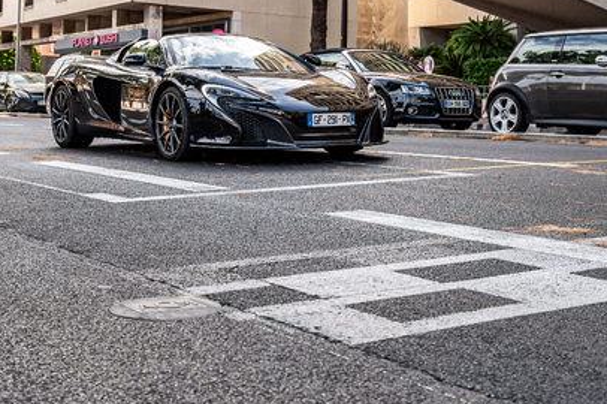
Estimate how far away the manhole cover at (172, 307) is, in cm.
343.0
